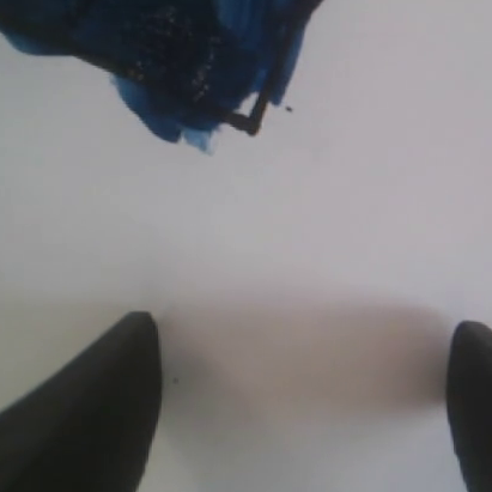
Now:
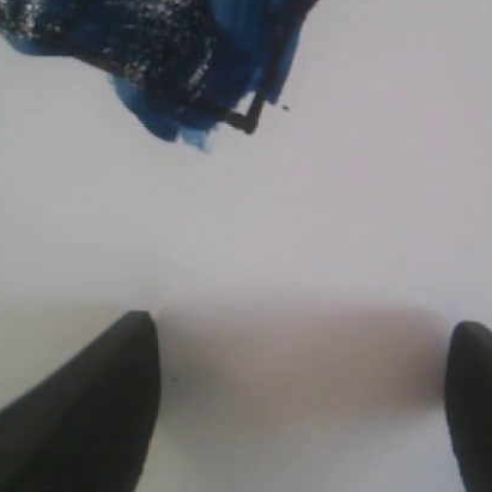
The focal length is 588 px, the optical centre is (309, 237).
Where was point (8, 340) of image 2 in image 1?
[34, 300]
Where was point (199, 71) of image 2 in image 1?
moved
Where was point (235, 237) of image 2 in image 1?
[262, 208]
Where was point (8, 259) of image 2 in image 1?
[37, 219]
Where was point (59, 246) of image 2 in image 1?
[88, 209]
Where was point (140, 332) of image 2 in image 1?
on the gripper
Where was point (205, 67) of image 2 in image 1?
moved
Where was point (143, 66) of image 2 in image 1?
moved
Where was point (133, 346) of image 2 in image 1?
on the gripper
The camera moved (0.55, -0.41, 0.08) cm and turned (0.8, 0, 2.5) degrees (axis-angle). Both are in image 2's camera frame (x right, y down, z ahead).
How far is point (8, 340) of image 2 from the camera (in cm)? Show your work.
Same point in image 1: (34, 300)
Lens distortion: small
Corrected for the turn = (34, 300) rotated by (-0.8, 0, -2.5) degrees = (37, 320)
Parallax in x = 37 - 8 = 29 px
Pixels from centre = 37 - 309 = -272 px
Depth = (focal length × move right - pixels from centre × move ahead) / parallax = (588 × 0.55 - (-272) × 0.08) / 29 = (323.4 - (-21.76)) / 29 = 345.16 / 29 = 11.9 cm
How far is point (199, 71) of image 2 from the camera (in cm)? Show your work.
Same point in image 1: it moved, so can't triangulate
Depth ≈ 12.0 cm
